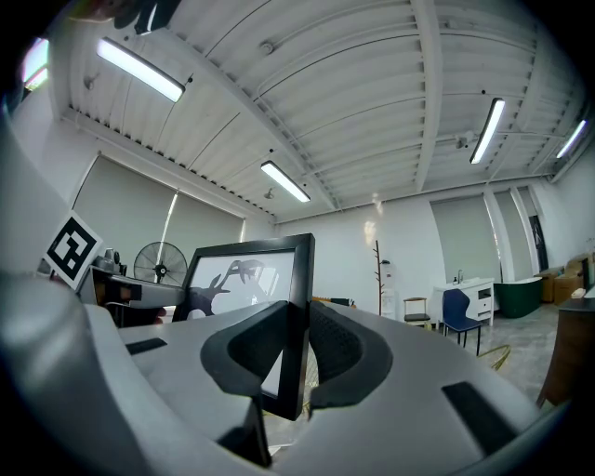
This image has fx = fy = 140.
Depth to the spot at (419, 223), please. 229.2 centimeters.
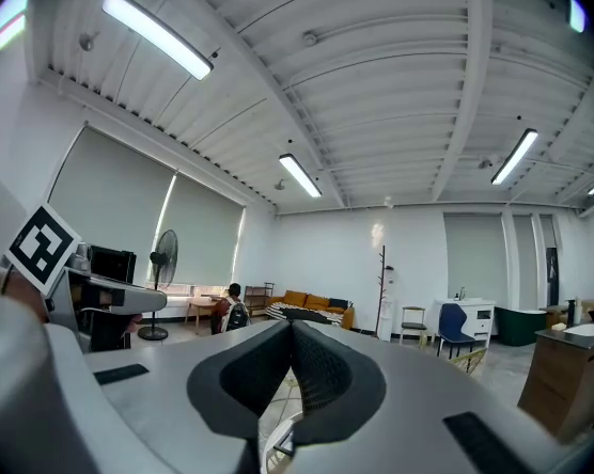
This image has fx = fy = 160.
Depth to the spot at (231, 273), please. 339.9 centimeters.
